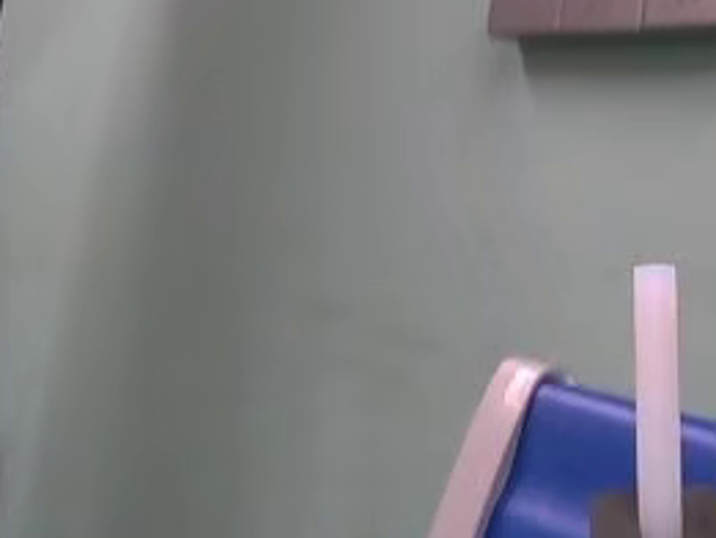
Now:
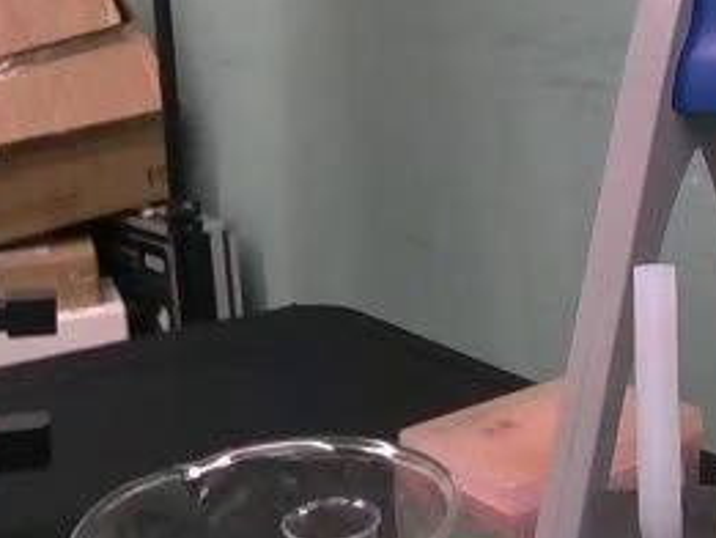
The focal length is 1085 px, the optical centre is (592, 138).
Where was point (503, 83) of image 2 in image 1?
[305, 355]
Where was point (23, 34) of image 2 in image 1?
out of view
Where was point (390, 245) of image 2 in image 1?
[149, 499]
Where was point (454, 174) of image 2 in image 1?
[234, 437]
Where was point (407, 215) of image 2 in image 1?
[174, 470]
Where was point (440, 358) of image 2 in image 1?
out of view
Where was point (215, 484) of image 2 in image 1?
out of view
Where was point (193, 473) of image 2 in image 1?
out of view
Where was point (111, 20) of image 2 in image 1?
out of view
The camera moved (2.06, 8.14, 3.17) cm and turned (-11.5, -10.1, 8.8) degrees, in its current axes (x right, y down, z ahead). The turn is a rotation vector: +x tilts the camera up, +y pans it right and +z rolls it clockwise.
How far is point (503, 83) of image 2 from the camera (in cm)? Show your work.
Same point in image 1: (305, 355)
Lens distortion: small
With the camera's turn undone = (305, 355) rotated by (11.5, 10.1, -8.8) degrees = (525, 157)
Parallax in y = 157 - 83 = 74 px
Pixels from centre = 157 - 138 = 19 px
Depth = (focal length · move down - pixels from centre · move ahead) / parallax = (1085 · 8.14 - 19 · 3.17) / 74 = (8831.9 - 60.23) / 74 = 8771.67 / 74 = 118.5 cm
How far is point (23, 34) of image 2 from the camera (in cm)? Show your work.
Same point in image 1: out of view, so can't triangulate
Depth ≈ 173.8 cm
